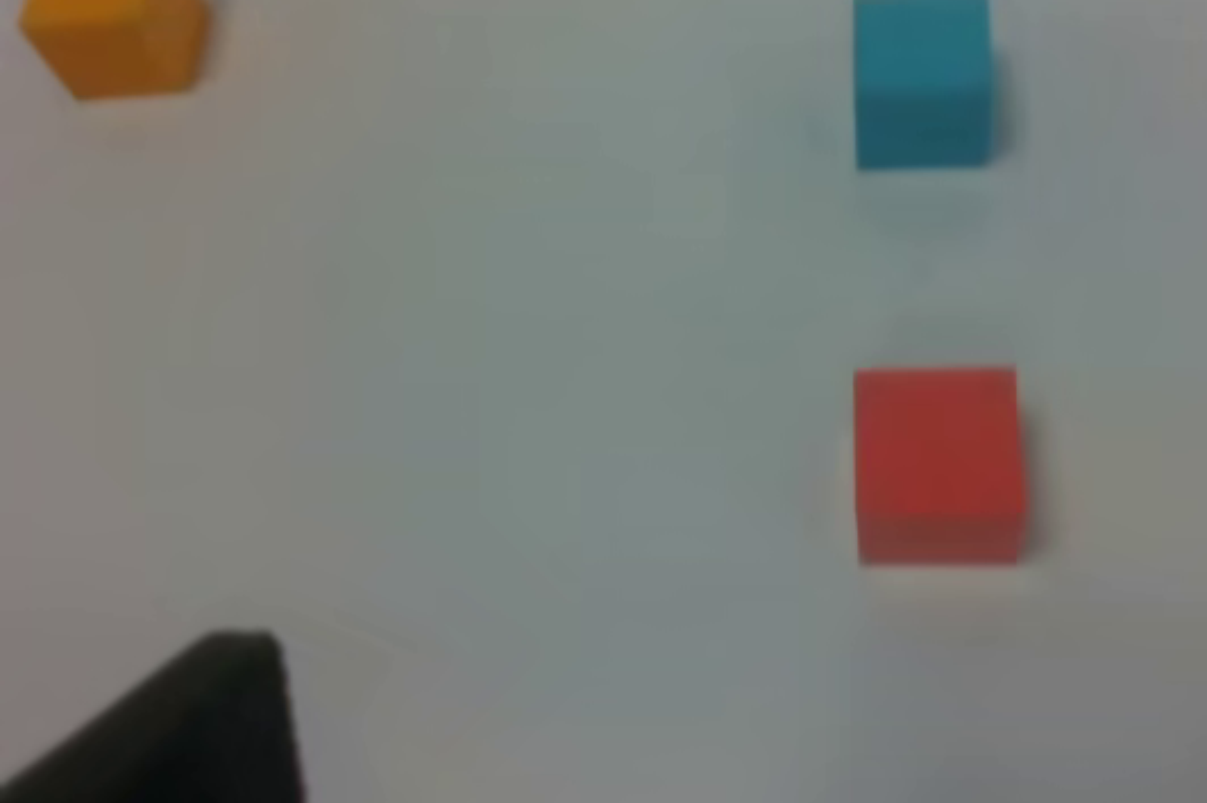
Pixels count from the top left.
Operator: I'd like to know the width of the red matte cube located at <940, 443>. Reply in plain English.
Robot: Maybe 1.6 inches.
Operator: Which is nearer to us in this shot, the cyan cube located at <924, 41> or the red matte cube located at <940, 443>? Reply in plain English.
Robot: The red matte cube, by the look of it.
Operator: How far is the orange block located at <114, 14> to the red matte cube located at <940, 443>? Reply in plain English.
Robot: That's roughly 11.5 inches.
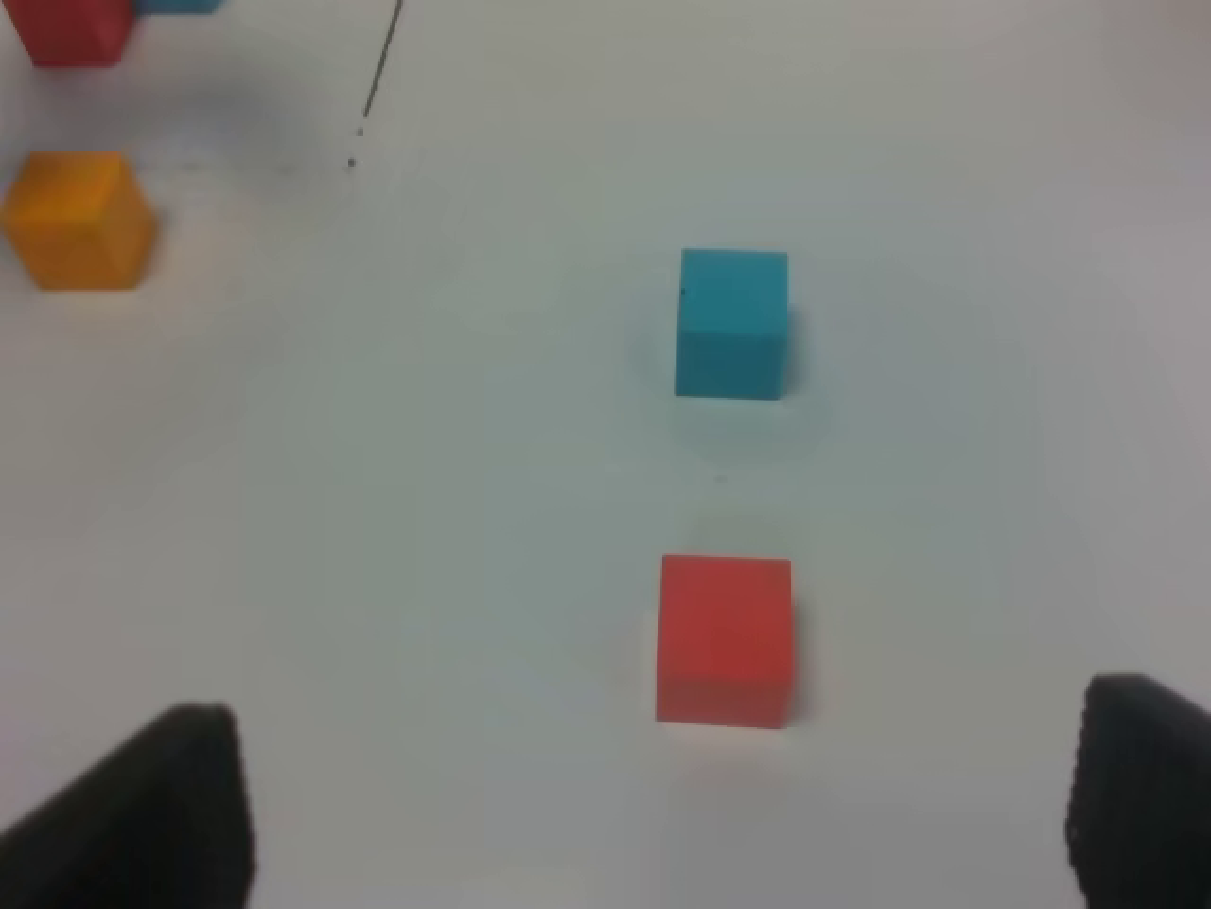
Operator: I'd like to know the width of the cyan cube located at <733, 317>. Reply in plain English.
Robot: Maybe 1.5 inches.
Operator: Which is nearer to us in this shot, the cyan cube located at <733, 317> or the red matte cube located at <725, 652>? Reply in plain English.
Robot: The red matte cube, by the look of it.
Operator: How far is the orange block located at <78, 216> to the red matte cube located at <725, 652>? Reply in plain English.
Robot: That's roughly 11.8 inches.
